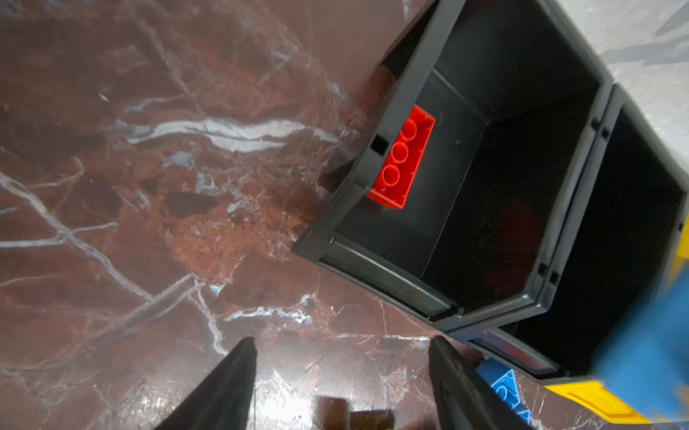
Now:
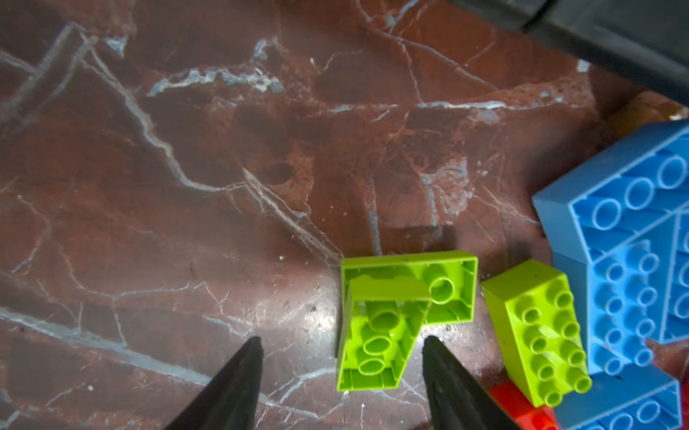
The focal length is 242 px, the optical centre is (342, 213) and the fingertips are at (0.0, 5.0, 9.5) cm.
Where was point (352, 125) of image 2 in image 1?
[346, 346]
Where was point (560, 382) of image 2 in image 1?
out of view
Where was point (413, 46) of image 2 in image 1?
[387, 305]
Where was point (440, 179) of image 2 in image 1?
[391, 379]
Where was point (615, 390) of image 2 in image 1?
out of view
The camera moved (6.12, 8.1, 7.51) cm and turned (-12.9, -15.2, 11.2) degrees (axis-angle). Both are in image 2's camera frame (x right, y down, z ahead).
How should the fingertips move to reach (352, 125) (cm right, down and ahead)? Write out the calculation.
Match in image 1: (346, 346)
Lens distortion: small, but non-square pixels can throw off triangulation
Estimated depth ≈ 11.0 cm
Right of the camera ≈ 0.4 cm
Down from the camera ≈ -3.8 cm
From the fingertips = (right, down, depth) - fingertips = (0.4, -3.8, 11.0) - (0.0, 5.0, 9.5) = (0.4, -8.8, 1.5) cm
Between the fingers? no
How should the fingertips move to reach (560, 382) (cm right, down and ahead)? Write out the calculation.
Match in image 1: out of view, so can't triangulate
Estimated depth ≈ 12.5 cm
Right of the camera ≈ 11.3 cm
Down from the camera ≈ 8.2 cm
From the fingertips = (right, down, depth) - fingertips = (11.3, 8.2, 12.5) - (0.0, 5.0, 9.5) = (11.3, 3.2, 3.0) cm
Between the fingers? no
